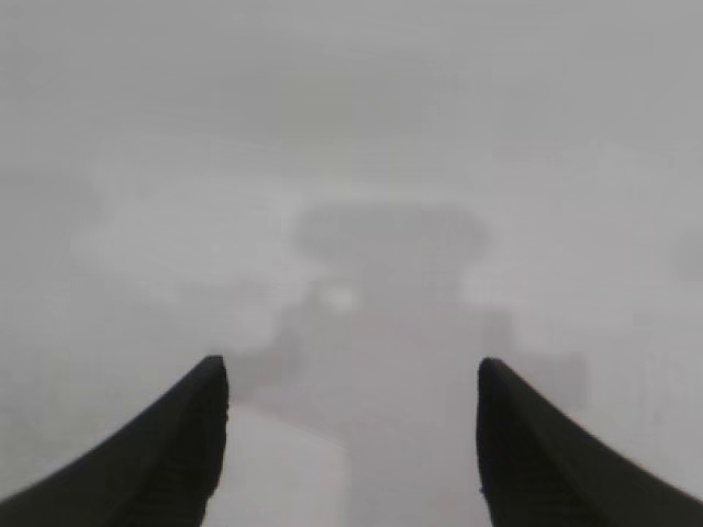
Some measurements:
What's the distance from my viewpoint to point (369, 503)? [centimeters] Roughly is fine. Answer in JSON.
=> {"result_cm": 25}
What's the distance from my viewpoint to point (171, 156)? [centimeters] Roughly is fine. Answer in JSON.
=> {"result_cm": 26}
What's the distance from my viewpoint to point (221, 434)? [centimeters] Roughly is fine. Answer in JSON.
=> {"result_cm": 11}
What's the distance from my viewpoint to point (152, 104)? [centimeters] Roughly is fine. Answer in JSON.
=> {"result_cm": 27}
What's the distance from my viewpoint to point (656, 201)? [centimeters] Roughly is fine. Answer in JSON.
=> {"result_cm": 28}
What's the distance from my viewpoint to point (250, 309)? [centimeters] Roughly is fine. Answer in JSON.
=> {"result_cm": 26}
